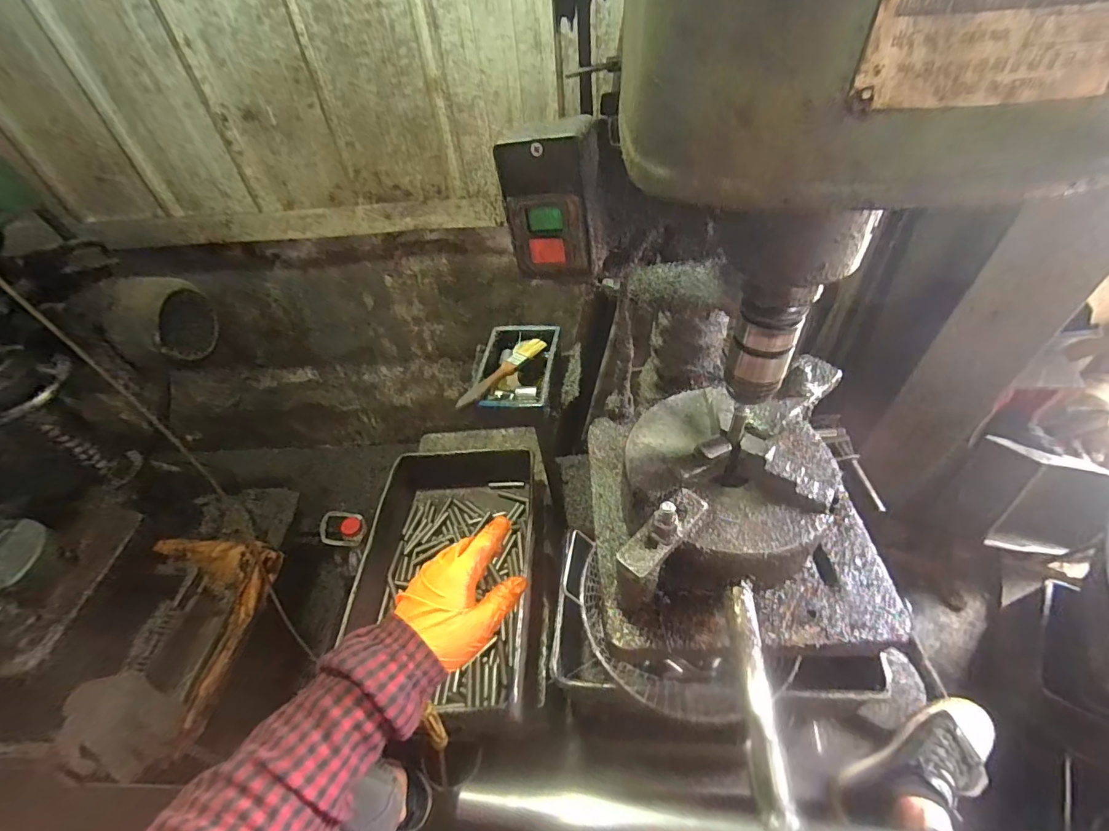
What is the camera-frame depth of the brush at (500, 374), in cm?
59.9
